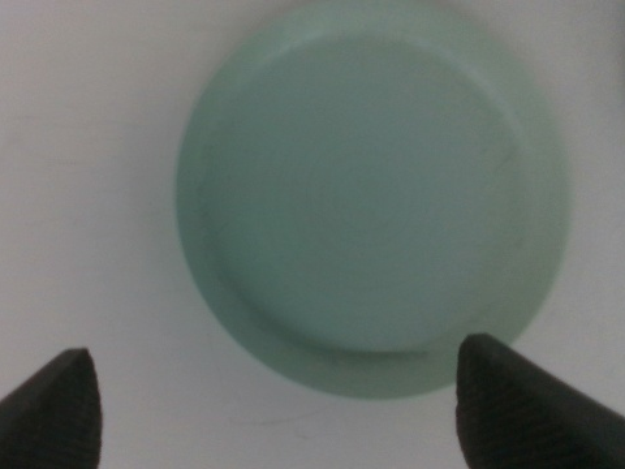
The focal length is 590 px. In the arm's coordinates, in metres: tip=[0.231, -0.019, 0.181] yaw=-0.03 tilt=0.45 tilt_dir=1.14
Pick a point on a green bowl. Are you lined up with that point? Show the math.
Green bowl: at (370, 196)
Going straight down, the gripper lands at: (214, 319)
Error right in the image ≈ 0.074 m
Error up in the image ≈ 0.055 m
Image right, in the arm's axes = (cos(yaw), sin(yaw)) = (cos(-0.03), sin(-0.03)) = (1.000, -0.030)
Image up, in the arm's axes = (-sin(yaw), cos(yaw)) = (0.030, 1.000)
Move = error right × image right + error up × image up = 0.074 × (1.000, -0.030) + 0.055 × (0.030, 1.000) = (0.076, 0.053) m
New position = tip + move = (0.231, -0.019) + (0.076, 0.053) = (0.307, 0.034) m
Distance to move = √(0.076² + 0.053²) = 0.093 m
Lined up (within 0.02 m)? 0.093 ≥ 0.02, so no
